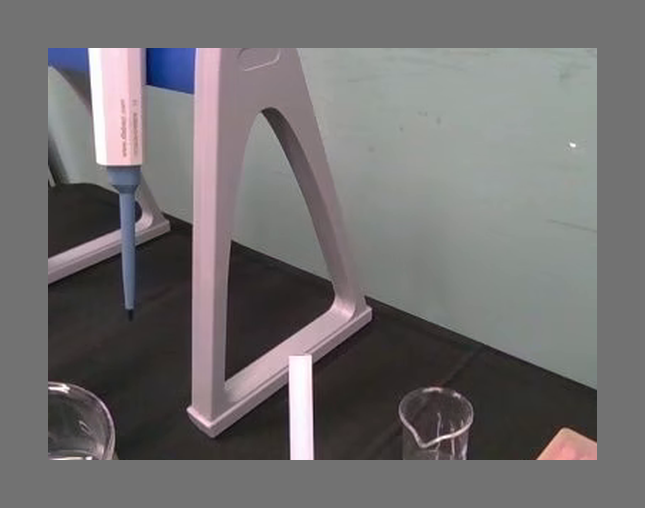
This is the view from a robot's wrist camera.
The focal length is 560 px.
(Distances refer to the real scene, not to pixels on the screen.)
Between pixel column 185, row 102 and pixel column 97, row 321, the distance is 61.8 cm.
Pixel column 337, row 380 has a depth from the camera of 40.1 cm.
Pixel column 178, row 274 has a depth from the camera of 53.9 cm.
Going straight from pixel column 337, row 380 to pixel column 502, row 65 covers 39.0 cm.
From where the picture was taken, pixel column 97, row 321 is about 48.3 cm away.
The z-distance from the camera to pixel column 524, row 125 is 61.0 cm.
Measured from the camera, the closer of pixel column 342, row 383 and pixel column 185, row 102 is pixel column 342, row 383.
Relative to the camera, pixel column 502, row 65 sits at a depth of 60.0 cm.
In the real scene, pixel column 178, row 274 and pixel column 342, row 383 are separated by 22.1 cm, point to point.
